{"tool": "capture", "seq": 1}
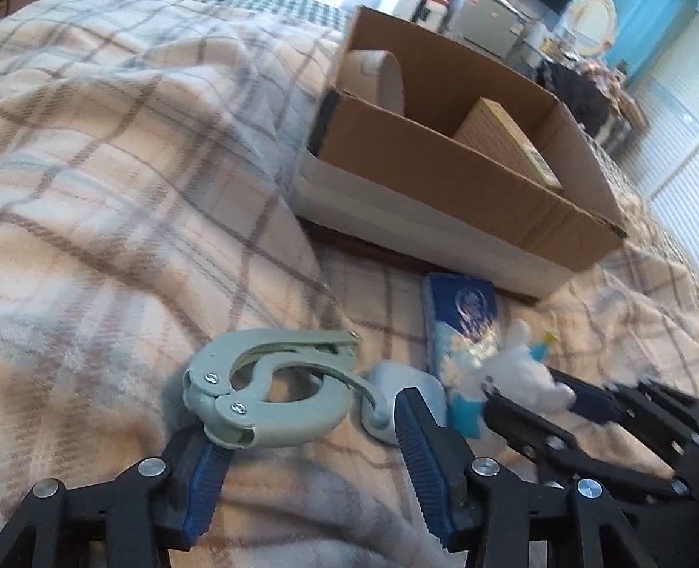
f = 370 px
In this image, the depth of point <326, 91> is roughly 16.1 centimeters.
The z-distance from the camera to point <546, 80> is 119.8 centimeters.
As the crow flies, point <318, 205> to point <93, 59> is 23.3 centimeters.
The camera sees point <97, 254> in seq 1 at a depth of 10.9 centimeters.
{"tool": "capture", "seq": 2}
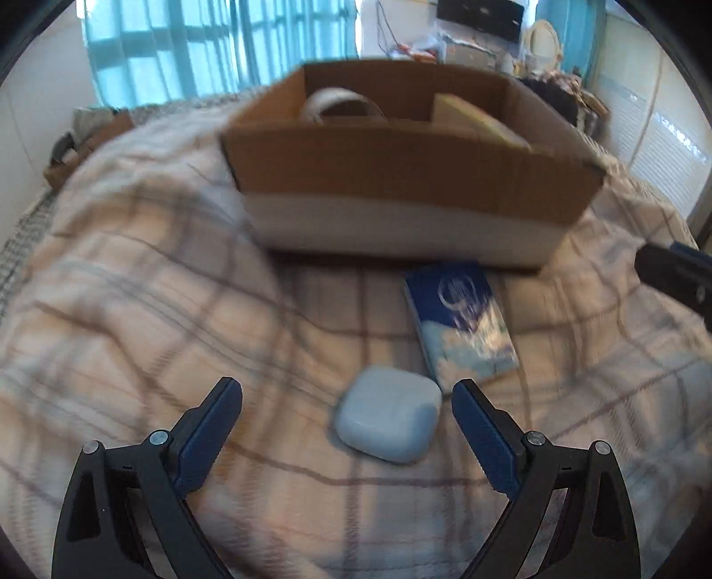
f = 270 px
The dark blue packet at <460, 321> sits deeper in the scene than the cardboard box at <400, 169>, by 2.9 centimeters.
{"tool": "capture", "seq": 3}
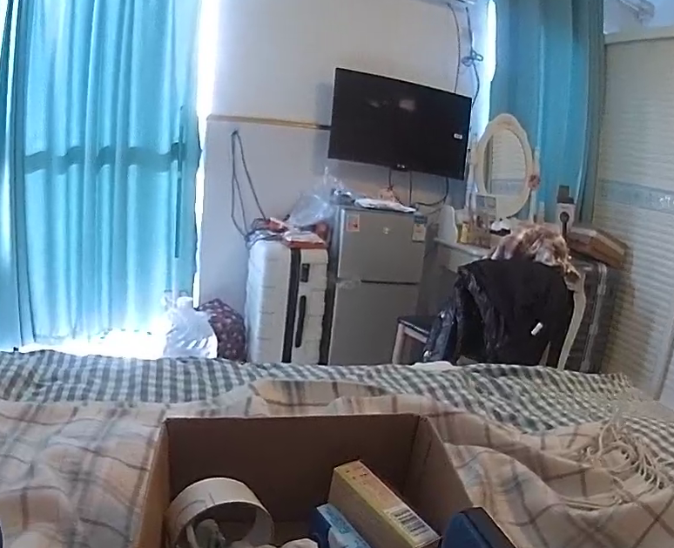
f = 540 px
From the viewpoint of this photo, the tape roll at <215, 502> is 34.3 centimeters away.
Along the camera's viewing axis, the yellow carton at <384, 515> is 35.9 centimeters out.
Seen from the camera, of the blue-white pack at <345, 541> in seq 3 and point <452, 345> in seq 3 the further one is point <452, 345> in seq 3.
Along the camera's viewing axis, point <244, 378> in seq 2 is 12.7 centimeters out.
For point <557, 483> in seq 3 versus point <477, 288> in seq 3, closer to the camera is point <557, 483> in seq 3.
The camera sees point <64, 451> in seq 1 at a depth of 6.4 centimeters.
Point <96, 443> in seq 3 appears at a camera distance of 46.3 centimeters.
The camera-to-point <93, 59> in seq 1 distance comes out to 20.9 centimeters.
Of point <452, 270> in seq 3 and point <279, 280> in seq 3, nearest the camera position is point <279, 280> in seq 3.
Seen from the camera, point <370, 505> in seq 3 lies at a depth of 36.9 centimeters.
